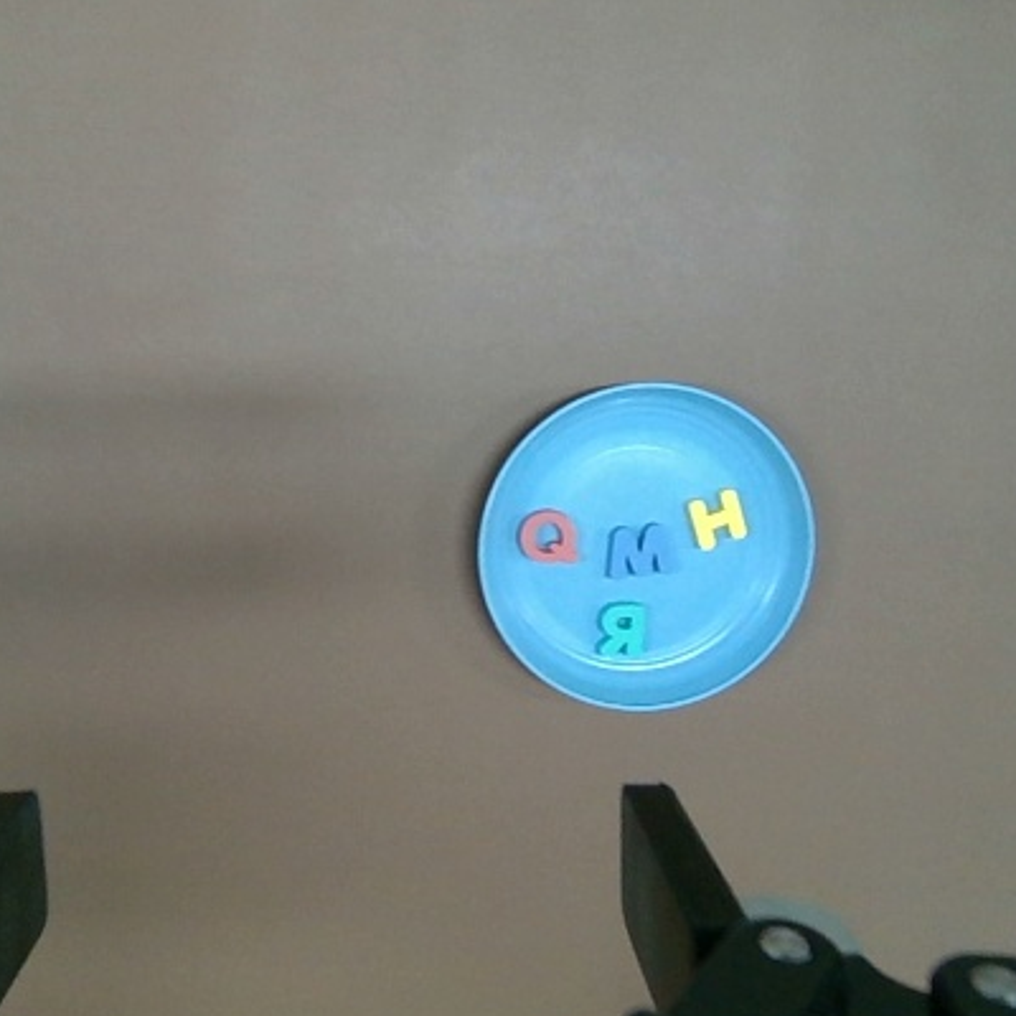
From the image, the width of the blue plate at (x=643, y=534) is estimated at 7.8 in.
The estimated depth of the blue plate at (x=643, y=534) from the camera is 23.2 in.
